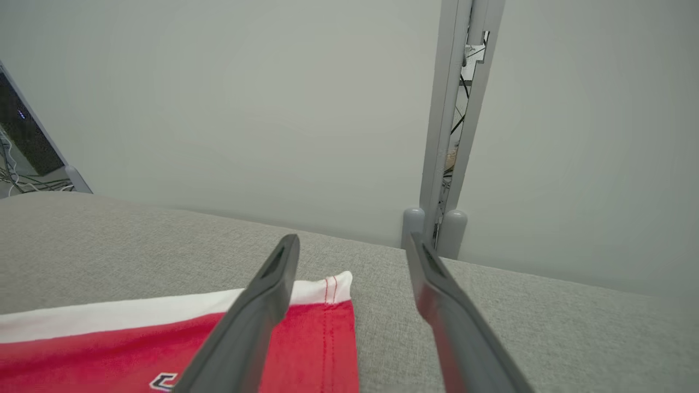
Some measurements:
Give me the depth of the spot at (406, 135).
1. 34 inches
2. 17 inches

2.

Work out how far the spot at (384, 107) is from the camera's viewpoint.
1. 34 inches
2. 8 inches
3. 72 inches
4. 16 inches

4.

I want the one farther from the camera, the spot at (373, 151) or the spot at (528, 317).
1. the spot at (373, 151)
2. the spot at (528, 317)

1.

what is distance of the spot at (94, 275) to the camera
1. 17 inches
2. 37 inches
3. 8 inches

3.

